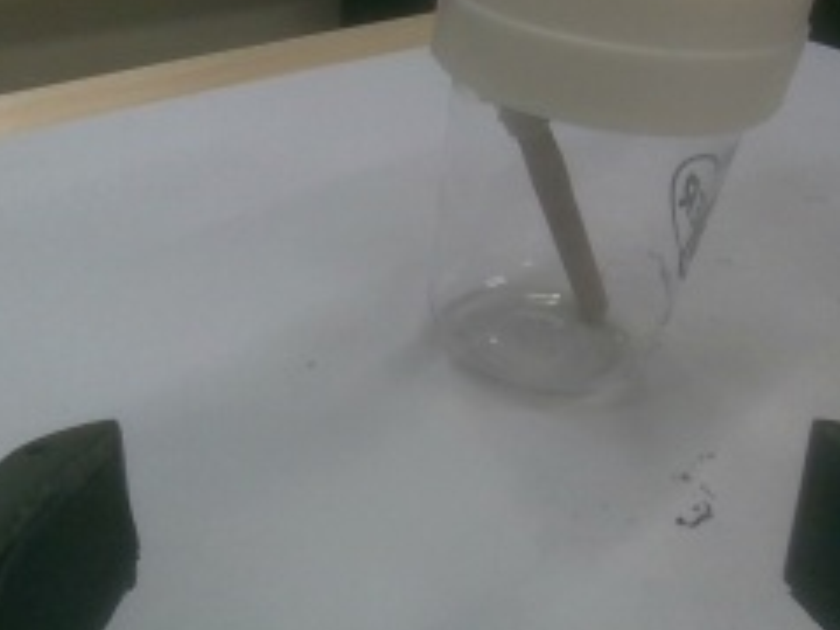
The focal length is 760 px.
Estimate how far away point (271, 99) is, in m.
0.376
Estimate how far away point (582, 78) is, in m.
0.156
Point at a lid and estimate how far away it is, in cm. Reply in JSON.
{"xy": [656, 61], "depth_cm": 15.1}
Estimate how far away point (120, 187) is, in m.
0.301
